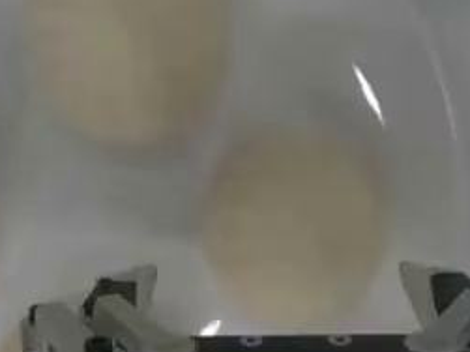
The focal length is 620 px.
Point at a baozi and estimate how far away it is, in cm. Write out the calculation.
Pixel: (124, 34)
Opposite edges: (29, 40), (225, 40)
Apparent span = 225 - 29 = 196 px
Physical span: about 7.9 cm
Distance = focal length * physical span / apparent span = 620 * 7.9 / 196 = 25.0 cm
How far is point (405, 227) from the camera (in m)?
0.286
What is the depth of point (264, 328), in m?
0.272
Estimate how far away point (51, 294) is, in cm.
24.8
